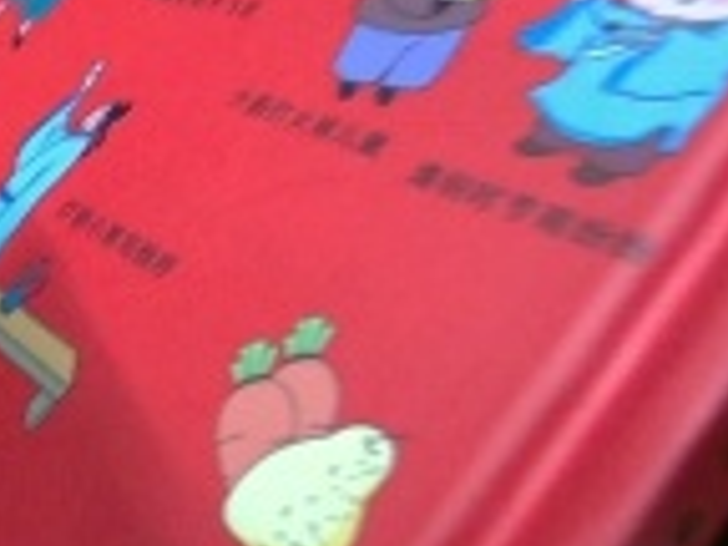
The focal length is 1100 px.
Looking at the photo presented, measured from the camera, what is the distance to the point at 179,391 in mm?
75

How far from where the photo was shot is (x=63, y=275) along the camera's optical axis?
0.088m

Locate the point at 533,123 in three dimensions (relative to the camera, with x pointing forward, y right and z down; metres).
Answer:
(0.075, 0.011, -0.010)

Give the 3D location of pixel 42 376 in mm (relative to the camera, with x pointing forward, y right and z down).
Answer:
(82, -25, 8)

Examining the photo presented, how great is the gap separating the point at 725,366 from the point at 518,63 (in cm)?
2.6

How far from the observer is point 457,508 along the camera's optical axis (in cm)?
6.2

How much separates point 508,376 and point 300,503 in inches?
0.55

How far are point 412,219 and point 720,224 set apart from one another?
0.061 feet

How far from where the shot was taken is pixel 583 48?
77 millimetres

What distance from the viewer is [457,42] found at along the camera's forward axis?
8.2 centimetres

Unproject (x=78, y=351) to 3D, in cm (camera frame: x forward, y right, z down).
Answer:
(8.2, -2.2, 0.6)

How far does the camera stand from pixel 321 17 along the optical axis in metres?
0.092

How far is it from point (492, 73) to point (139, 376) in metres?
0.033

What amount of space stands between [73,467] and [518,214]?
3.4 cm

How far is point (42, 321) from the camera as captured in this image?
0.281ft

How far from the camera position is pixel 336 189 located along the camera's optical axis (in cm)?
7.9

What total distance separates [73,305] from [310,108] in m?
0.024

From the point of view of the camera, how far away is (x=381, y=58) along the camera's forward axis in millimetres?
85
